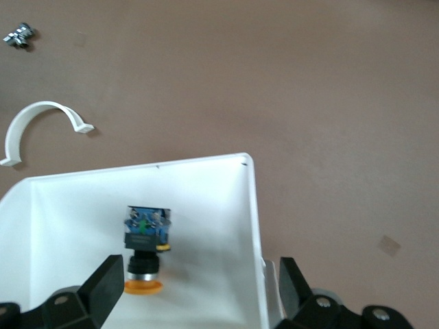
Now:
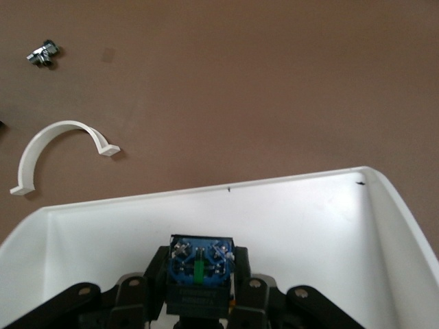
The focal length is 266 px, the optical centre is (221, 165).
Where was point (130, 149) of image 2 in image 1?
[103, 127]
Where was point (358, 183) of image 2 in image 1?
[243, 164]
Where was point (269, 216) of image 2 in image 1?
[183, 185]
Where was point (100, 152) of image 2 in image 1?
[76, 130]
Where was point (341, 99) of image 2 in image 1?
[281, 86]
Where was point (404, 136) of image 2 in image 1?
[329, 120]
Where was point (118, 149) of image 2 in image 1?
[92, 127]
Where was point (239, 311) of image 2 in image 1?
on the gripper
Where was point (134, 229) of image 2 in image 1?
[92, 194]
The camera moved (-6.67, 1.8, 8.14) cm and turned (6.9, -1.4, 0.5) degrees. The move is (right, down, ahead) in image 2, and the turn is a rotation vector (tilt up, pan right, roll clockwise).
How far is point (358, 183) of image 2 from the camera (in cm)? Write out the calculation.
Same point in image 1: (243, 164)
Lens distortion: small
With the camera's turn undone = (243, 164) rotated by (-6.9, 1.4, -0.5) degrees = (250, 196)
Parallax in x = 250 - 358 = -108 px
Pixels from centre = 250 - 221 = 29 px
Depth = (focal length * move right - pixels from centre * move ahead) / parallax = (266 * (-6.67) - 29 * 8.14) / (-108) = (-1774.22 - 236.06) / (-108) = -2010.28 / (-108) = 18.6 cm
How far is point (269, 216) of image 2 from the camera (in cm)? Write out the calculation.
Same point in image 1: (183, 185)
Lens distortion: small
With the camera's turn undone = (183, 185) rotated by (-6.9, 1.4, -0.5) degrees = (189, 218)
Parallax in x = 189 - 269 = -80 px
Pixels from centre = 189 - 221 = -32 px
Depth = (focal length * move right - pixels from centre * move ahead) / parallax = (266 * (-6.67) - (-32) * 8.14) / (-80) = (-1774.22 - (-260.48)) / (-80) = -1513.74 / (-80) = 18.9 cm
